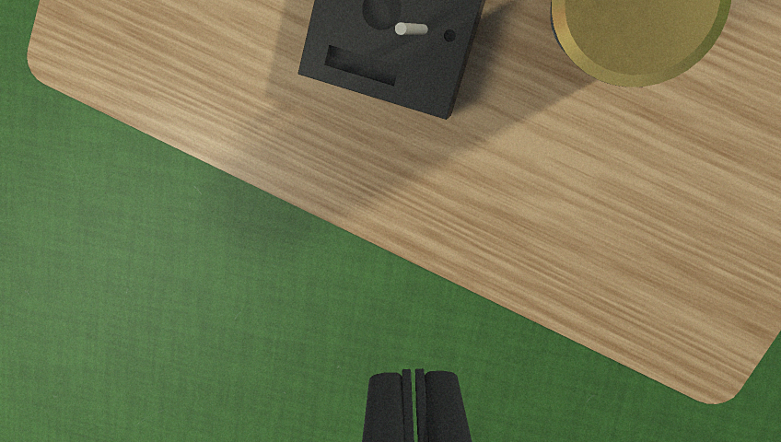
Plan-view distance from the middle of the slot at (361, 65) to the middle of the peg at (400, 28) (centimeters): 4 centimeters
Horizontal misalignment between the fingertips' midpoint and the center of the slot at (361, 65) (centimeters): 8 centimeters
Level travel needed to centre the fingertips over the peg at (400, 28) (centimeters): 8 centimeters
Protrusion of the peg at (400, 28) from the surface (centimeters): 5 centimeters
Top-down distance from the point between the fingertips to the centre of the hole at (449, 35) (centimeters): 7 centimeters
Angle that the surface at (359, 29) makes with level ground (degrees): 0 degrees
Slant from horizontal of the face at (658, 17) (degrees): 0 degrees
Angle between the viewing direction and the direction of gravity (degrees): 19 degrees
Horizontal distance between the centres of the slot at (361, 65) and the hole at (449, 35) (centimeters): 5 centimeters
